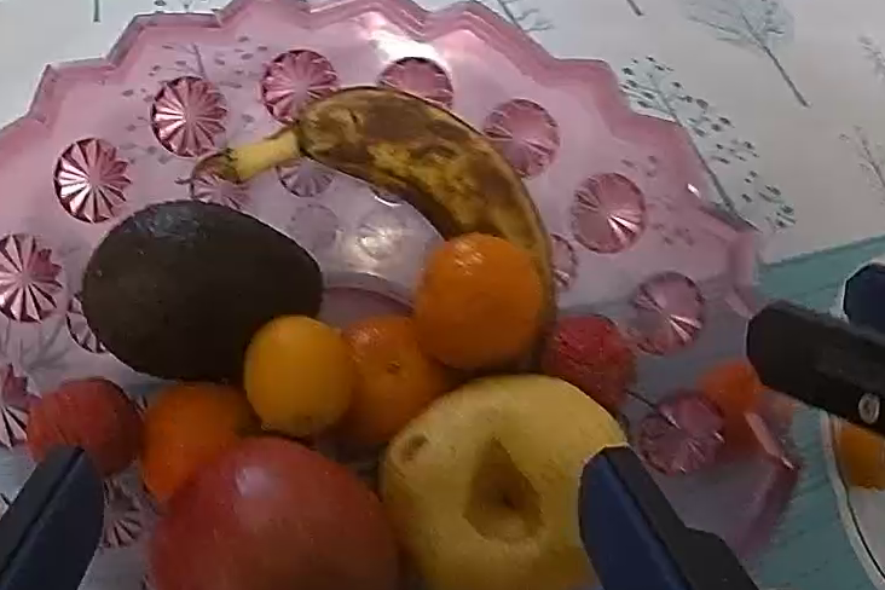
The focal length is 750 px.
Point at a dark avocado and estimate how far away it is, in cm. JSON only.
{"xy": [198, 290], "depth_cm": 21.6}
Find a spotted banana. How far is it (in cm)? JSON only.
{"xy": [421, 158], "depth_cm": 25.0}
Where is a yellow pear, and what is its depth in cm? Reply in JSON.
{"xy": [499, 490], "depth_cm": 18.7}
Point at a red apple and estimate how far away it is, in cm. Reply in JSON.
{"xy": [270, 555], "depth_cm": 16.2}
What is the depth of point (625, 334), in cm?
24.5
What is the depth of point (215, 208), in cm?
23.3
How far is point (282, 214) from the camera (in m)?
0.282
